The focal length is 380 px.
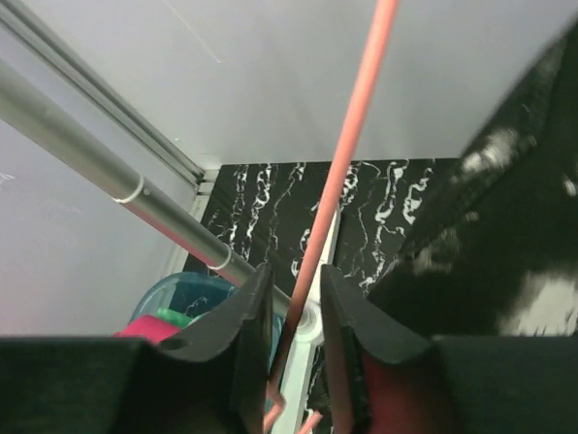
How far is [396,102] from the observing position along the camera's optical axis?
0.481 m

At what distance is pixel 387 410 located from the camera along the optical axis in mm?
53

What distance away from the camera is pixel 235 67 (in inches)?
19.56

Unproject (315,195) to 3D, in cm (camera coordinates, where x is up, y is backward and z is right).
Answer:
(3.5, -62.2, 4.4)

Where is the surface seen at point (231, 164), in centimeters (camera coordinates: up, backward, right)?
(10.1, -74.2, -11.1)

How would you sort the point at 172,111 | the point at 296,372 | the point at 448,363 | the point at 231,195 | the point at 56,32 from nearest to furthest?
the point at 448,363 → the point at 296,372 → the point at 56,32 → the point at 172,111 → the point at 231,195

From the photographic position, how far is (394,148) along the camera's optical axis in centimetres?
56.7

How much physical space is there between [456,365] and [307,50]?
1.499ft

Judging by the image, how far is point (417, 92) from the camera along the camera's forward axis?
0.457 meters

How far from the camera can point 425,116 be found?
0.488m

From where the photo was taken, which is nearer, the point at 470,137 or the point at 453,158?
the point at 470,137

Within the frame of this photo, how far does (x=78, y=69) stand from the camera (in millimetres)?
562

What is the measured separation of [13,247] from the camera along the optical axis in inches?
20.15

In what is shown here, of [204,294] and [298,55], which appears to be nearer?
[298,55]

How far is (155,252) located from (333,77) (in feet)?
1.529

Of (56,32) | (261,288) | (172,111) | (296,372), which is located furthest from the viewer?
(172,111)

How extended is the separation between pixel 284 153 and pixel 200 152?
0.177m

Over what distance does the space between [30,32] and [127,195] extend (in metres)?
0.439

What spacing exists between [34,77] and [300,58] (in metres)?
0.366

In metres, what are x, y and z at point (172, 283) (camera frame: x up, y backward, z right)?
(-0.095, -0.551, -0.168)

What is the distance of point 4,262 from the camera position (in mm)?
503
